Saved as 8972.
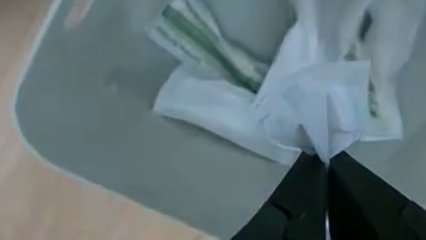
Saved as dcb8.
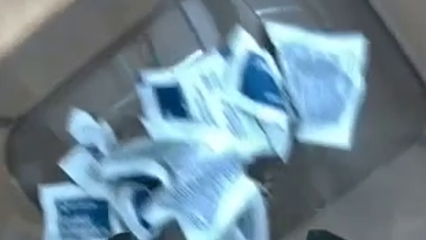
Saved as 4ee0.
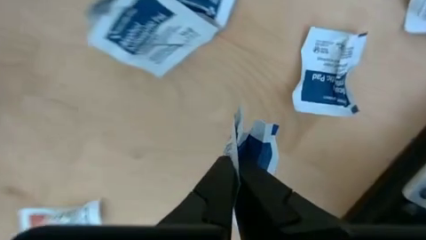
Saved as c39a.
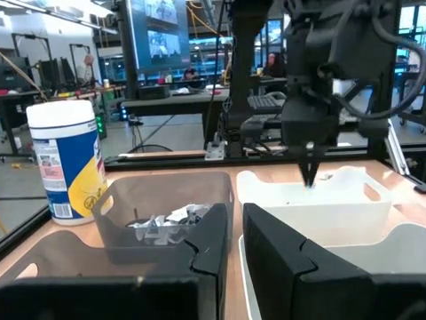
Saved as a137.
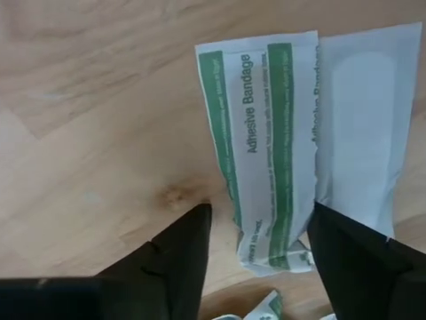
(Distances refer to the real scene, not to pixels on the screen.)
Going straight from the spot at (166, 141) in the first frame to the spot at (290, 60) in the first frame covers 8.1 centimetres.
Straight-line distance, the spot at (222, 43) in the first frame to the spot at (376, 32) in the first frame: 8.1 centimetres.
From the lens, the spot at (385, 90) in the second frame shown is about 20.7 centimetres away.
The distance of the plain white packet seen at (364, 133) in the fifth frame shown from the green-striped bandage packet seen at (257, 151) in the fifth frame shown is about 3.3 centimetres.
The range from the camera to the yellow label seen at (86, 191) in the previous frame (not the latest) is 49.4 centimetres.
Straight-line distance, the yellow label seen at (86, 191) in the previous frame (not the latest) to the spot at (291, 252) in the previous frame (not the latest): 49.1 centimetres.
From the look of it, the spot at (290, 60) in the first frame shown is 19.8 centimetres from the camera.
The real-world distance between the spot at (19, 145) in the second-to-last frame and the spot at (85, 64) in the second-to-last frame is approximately 172.8 centimetres.
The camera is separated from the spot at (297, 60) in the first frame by 19.6 centimetres.
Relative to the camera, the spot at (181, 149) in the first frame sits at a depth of 23.1 centimetres.
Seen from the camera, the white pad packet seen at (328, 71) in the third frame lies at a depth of 17.0 centimetres.
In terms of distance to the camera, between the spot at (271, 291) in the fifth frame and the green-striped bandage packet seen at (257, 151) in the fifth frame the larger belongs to the spot at (271, 291) in the fifth frame.
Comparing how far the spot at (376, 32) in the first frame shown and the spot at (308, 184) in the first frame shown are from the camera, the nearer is the spot at (308, 184) in the first frame shown.
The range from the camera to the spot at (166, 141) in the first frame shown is 22.9 centimetres.
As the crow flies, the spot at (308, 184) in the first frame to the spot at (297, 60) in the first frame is 12.5 centimetres.
